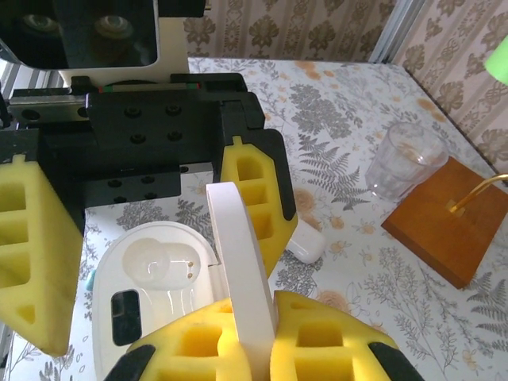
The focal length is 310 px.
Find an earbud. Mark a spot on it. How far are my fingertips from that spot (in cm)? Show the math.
Where the fingertips would meet: at (260, 308), depth ≈ 9.3 cm
Earbud: at (305, 242), depth ≈ 36.5 cm
Ahead = object depth − fingertip depth = 36.5 − 9.3 = 27.2 cm
Right of the fingertips ≈ 5.7 cm
Down from the fingertips ≈ 2.6 cm
Total distance = √(ahead² + right² + down²) = √(27.2² + 5.7² + 2.6²) = 27.9 cm
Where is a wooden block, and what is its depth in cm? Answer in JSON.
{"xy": [444, 230], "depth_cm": 41.7}
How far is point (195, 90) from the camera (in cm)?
13.5
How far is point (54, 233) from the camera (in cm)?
10.7
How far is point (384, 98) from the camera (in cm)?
63.2
